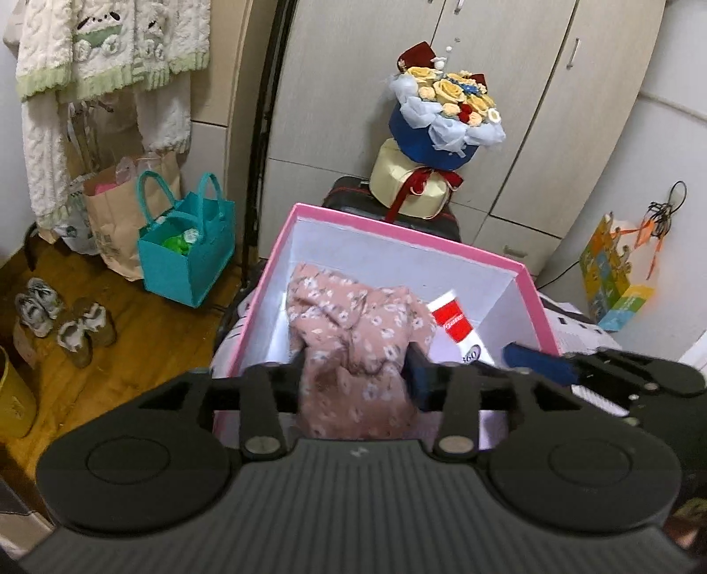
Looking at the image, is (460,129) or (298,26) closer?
(460,129)

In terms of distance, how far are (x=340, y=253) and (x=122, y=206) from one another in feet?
2.627

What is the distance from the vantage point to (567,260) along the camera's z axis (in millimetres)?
1032

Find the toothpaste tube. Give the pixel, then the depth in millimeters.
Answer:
(457, 324), 230 millimeters

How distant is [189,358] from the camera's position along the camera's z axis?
917 mm

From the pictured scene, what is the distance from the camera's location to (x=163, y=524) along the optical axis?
3.4 centimetres

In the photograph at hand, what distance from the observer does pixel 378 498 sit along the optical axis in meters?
0.047

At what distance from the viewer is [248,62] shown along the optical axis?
2.738 feet

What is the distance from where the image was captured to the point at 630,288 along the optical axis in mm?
579

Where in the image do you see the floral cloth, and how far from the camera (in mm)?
(353,345), 129 mm

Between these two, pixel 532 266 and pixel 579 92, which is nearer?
pixel 579 92

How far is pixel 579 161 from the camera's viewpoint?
847 mm

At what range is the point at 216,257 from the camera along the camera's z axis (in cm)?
91.7

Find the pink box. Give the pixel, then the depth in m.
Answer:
[403, 236], 0.259 m

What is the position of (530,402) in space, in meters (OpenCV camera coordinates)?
(0.046, 0.034, 0.074)

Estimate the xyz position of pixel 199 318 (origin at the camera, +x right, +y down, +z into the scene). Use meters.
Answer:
(-0.535, 0.155, 1.031)

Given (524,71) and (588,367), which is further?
(524,71)

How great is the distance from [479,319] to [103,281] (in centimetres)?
130.0

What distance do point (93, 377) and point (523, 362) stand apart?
3.684 feet

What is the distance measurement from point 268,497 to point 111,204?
3.147 ft
